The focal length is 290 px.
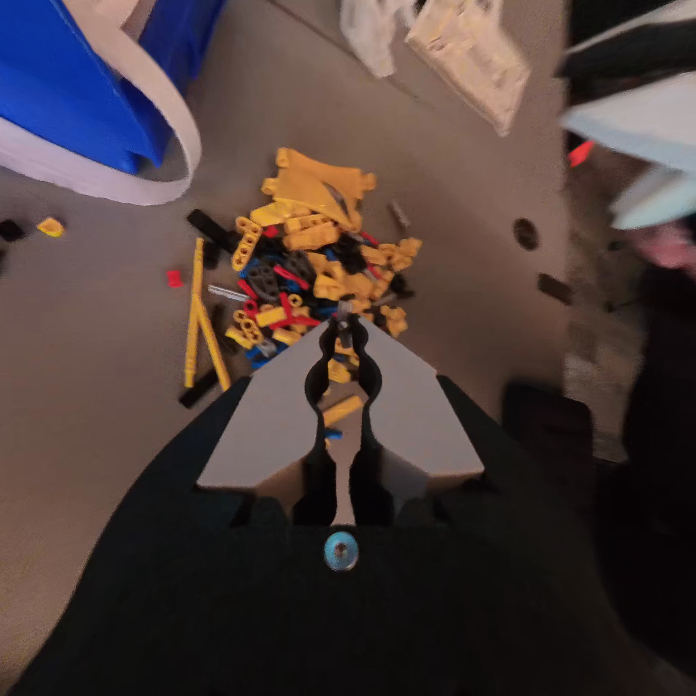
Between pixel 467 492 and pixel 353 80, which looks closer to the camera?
pixel 467 492

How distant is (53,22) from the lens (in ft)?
0.290

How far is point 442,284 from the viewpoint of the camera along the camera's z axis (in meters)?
0.247

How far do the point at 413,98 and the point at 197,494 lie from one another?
34.0 cm

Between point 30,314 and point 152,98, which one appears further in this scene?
point 30,314

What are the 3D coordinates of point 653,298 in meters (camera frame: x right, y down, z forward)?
(0.309, -0.050, 0.295)

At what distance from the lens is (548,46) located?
1.219 feet

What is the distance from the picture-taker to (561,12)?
398 mm

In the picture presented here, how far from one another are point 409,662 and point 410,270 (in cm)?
22.7

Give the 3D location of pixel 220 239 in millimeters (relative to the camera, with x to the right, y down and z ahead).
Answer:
(-77, -66, 176)

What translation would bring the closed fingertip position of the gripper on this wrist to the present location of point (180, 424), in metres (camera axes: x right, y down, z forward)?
(-0.092, 0.057, 0.009)

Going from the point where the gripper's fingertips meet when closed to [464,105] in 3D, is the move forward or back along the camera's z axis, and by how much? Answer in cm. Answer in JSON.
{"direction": "forward", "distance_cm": 13.9}

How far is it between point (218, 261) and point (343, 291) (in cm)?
8.0

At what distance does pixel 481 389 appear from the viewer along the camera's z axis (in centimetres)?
24.7

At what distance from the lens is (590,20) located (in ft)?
2.090

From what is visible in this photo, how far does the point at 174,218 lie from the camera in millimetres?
175

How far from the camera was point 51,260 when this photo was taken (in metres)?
0.150

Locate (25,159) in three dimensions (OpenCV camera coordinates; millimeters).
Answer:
(-158, -92, 143)

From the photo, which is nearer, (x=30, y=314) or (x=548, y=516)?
(x=548, y=516)

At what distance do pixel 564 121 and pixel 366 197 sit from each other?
5.85 inches

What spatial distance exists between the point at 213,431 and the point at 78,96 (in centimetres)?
14.9

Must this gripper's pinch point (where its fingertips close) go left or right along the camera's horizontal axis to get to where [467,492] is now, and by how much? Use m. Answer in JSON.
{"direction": "right", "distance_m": 0.026}

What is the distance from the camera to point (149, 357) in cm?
16.0

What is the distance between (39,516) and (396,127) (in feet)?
1.133

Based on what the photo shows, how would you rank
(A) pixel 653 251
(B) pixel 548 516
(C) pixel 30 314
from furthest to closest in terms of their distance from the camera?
(A) pixel 653 251 > (C) pixel 30 314 > (B) pixel 548 516

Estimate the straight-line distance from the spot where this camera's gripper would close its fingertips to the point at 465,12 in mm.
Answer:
391

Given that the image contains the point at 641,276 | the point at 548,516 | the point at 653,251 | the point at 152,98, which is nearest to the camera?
the point at 548,516
